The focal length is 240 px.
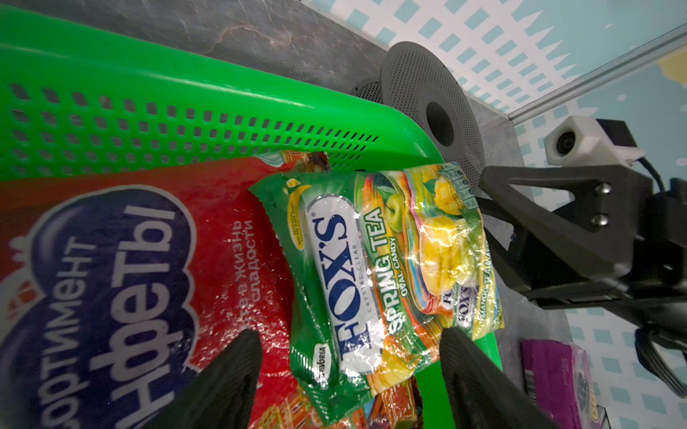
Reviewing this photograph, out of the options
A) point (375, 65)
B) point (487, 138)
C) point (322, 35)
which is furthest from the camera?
point (487, 138)

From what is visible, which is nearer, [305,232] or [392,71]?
[305,232]

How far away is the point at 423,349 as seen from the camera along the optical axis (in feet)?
0.472

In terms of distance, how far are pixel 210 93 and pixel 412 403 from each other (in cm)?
23.7

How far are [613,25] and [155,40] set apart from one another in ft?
2.406

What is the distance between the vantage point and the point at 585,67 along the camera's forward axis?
1.820 ft

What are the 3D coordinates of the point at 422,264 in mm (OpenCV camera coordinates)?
(48, 33, 154)

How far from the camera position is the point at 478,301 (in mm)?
168

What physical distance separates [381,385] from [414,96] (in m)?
0.256

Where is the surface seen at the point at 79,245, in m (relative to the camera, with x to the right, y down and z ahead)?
(-0.099, 0.013, 0.089)

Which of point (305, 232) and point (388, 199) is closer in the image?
point (305, 232)

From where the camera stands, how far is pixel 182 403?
2.42 inches

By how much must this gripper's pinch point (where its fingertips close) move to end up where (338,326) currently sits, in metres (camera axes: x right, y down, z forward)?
(-0.004, 0.007, 0.029)

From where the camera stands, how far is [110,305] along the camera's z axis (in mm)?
89

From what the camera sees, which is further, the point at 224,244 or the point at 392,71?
the point at 392,71

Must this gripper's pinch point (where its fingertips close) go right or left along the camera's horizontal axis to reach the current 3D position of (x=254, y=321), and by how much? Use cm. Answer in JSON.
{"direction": "left", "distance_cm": 4.5}

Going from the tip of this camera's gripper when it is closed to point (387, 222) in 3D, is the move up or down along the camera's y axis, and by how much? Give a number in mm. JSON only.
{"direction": "up", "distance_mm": 42}

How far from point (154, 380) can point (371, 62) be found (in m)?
0.381

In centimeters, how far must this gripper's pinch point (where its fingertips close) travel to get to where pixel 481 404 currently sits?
4.7

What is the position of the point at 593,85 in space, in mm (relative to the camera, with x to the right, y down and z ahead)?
(600, -279, 582)

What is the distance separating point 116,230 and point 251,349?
0.232ft

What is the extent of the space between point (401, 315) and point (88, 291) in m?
0.141

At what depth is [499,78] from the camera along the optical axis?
0.544 metres

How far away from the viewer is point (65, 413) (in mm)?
77

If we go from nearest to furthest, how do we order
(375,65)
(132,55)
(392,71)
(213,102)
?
(132,55) < (213,102) < (392,71) < (375,65)

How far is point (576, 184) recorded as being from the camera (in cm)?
15.5

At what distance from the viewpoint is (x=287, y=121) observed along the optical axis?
14.4 cm
